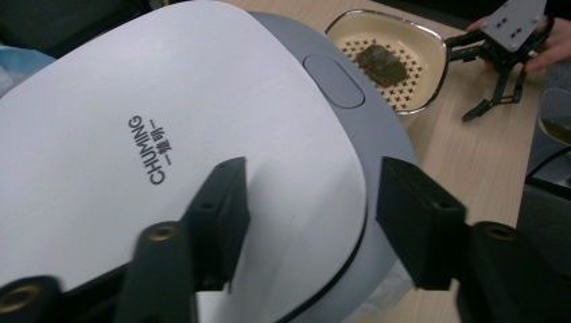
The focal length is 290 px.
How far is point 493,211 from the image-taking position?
377 mm

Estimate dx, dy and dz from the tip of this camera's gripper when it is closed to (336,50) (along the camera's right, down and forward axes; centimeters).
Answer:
(1.9, -7.1, 5.3)

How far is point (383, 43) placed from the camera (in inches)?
14.50

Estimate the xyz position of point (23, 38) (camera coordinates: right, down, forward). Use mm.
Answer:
(-754, -356, 837)

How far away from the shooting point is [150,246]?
6.4 cm

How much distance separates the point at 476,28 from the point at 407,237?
1.515ft

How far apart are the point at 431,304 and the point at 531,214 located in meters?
0.257

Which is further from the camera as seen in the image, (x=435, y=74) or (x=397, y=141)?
(x=435, y=74)

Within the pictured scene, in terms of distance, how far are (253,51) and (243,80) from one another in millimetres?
22

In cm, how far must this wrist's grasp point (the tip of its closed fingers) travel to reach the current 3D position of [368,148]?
2.6

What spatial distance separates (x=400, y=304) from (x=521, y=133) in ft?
1.037

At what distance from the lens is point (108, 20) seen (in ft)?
2.996

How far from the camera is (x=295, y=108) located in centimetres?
13.0

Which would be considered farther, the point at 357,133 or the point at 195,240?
the point at 357,133

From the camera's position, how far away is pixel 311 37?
171mm

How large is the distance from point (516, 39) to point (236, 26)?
369 mm

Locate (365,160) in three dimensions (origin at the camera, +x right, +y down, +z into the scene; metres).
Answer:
(0.030, 0.000, 0.109)

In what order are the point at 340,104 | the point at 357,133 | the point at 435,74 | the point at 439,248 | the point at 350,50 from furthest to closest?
1. the point at 350,50
2. the point at 435,74
3. the point at 340,104
4. the point at 357,133
5. the point at 439,248

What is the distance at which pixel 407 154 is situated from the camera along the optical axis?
4.99 inches

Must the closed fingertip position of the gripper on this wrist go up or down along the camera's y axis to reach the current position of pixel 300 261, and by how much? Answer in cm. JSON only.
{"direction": "down", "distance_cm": 2.8}

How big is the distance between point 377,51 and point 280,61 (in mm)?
250

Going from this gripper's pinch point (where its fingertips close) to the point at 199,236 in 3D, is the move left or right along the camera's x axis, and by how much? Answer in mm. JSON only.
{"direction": "left", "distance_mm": 32}

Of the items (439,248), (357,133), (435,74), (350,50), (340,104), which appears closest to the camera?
(439,248)

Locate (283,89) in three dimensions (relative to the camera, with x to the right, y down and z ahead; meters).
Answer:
(-0.001, -0.035, 0.142)

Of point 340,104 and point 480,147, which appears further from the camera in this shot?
point 480,147

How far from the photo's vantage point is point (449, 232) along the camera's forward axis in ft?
0.235

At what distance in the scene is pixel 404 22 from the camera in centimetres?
35.0
